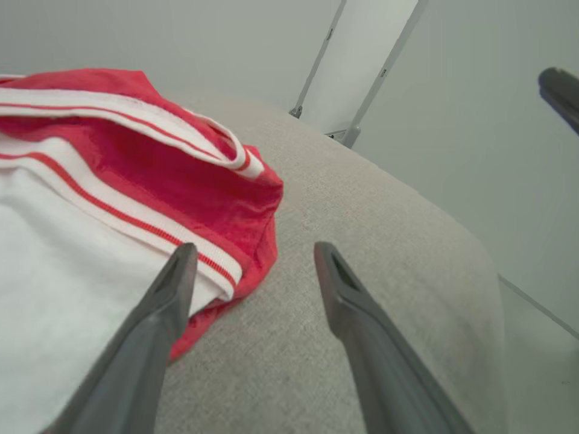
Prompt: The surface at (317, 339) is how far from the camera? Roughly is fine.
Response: The surface at (317, 339) sits 17 centimetres from the camera.

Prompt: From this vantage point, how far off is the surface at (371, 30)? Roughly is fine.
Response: The camera is separated from the surface at (371, 30) by 113 centimetres.

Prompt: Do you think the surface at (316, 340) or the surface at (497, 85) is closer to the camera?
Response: When the surface at (316, 340) and the surface at (497, 85) are compared by distance to the camera, the closer is the surface at (316, 340).

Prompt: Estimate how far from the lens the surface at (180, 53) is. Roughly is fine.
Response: The camera sees the surface at (180, 53) at a depth of 64 centimetres.

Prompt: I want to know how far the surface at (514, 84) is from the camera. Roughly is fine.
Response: The surface at (514, 84) appears at a camera distance of 78 centimetres.

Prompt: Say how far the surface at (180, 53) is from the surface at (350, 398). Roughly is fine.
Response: The actual distance between the surface at (180, 53) and the surface at (350, 398) is close to 73 centimetres.

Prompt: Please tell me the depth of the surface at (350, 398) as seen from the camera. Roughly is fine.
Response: The surface at (350, 398) sits 15 centimetres from the camera.

